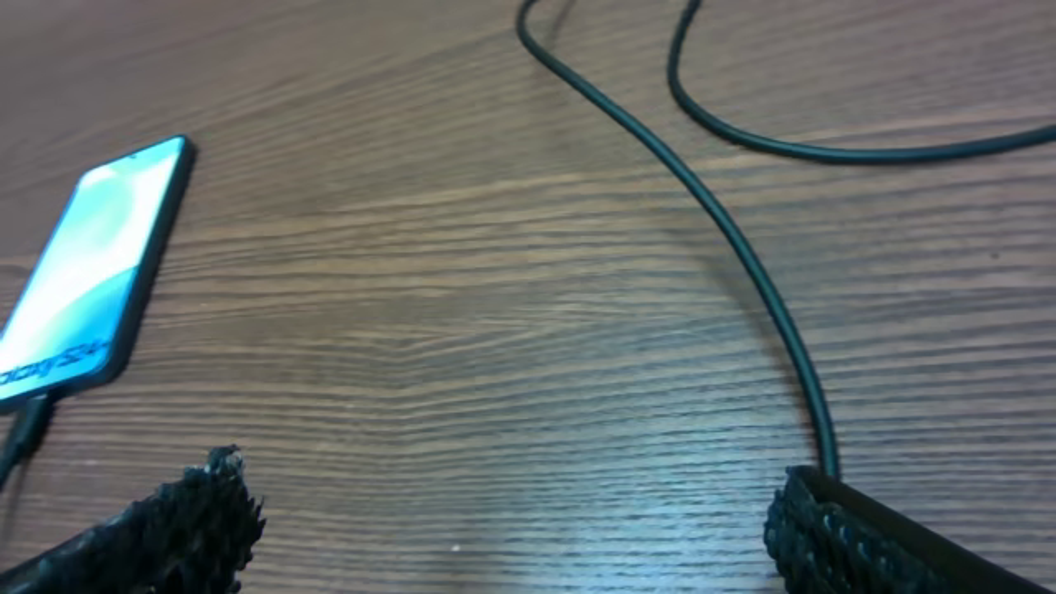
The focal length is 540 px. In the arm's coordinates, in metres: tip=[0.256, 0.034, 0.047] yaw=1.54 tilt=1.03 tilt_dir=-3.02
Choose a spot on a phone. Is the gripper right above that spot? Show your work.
Phone: pixel (71, 329)
Going straight down, the gripper lands at: (579, 543)
Error right in the picture ≈ -0.227 m
Error up in the picture ≈ 0.096 m
Picture right, in the arm's axes = (cos(yaw), sin(yaw)) = (cos(1.54), sin(1.54)) = (0.031, 1.000)
Picture up, in the arm's axes = (-sin(yaw), cos(yaw)) = (-1.000, 0.031)
Move = error right · picture right + error up · picture up = -0.227 · (0.031, 1.000) + 0.096 · (-1.000, 0.031) = (-0.103, -0.224) m
New position = tip + move = (0.256, 0.034) + (-0.103, -0.224) = (0.153, -0.190) m
Distance to move = √((-0.103)² + (-0.224)²) = 0.247 m
Lined up (within 0.02 m)? 0.247 ≥ 0.02, so no
